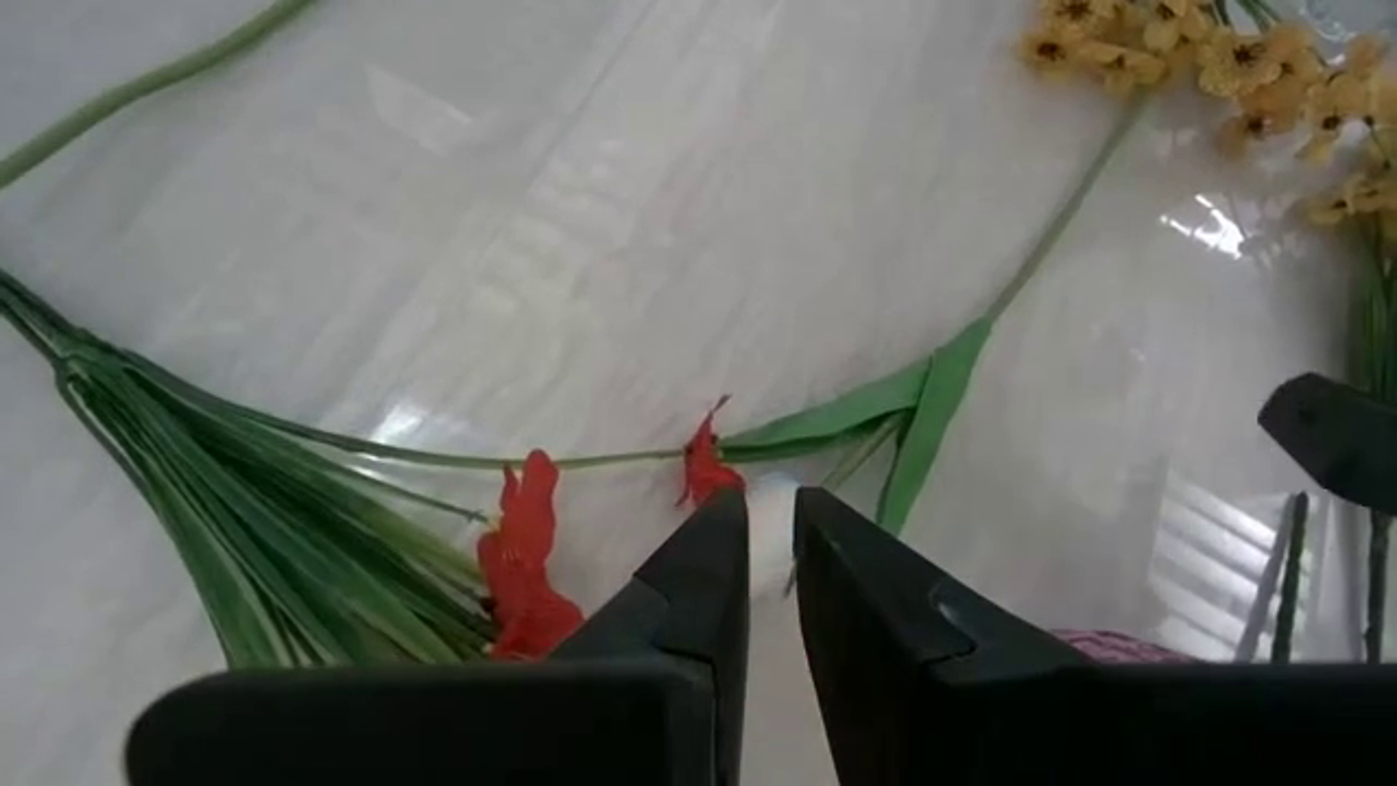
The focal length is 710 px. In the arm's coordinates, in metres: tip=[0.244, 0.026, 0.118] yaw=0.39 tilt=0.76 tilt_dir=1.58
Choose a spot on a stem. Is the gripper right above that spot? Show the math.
Stem: at (36, 151)
Where the gripper would land: (610, 588)
Error right in the picture ≈ -0.171 m
Error up in the picture ≈ 0.113 m
Picture right, in the arm's axes = (cos(yaw), sin(yaw)) = (cos(0.39), sin(0.39)) = (0.925, 0.380)
Picture up, in the arm's axes = (-sin(yaw), cos(yaw)) = (-0.380, 0.925)
Move = error right * picture right + error up * picture up = -0.171 * (0.925, 0.380) + 0.113 * (-0.380, 0.925) = (-0.201, 0.040) m
Goal = tip + move = (0.244, 0.026) + (-0.201, 0.040) = (0.043, 0.066) m
Length of the move = sqrt((-0.201)^2 + 0.040^2) = 0.205 m
Lined up (within 0.02 m)? 0.205 >= 0.02, so no
